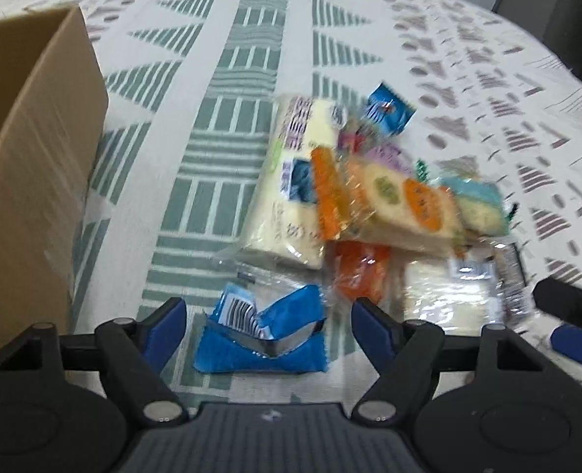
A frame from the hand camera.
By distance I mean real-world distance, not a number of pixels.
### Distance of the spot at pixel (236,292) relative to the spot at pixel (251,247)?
It comes to 2.5 cm.

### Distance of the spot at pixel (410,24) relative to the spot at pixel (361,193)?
It comes to 33.5 cm.

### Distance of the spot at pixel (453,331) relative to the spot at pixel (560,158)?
It comes to 26.1 cm.

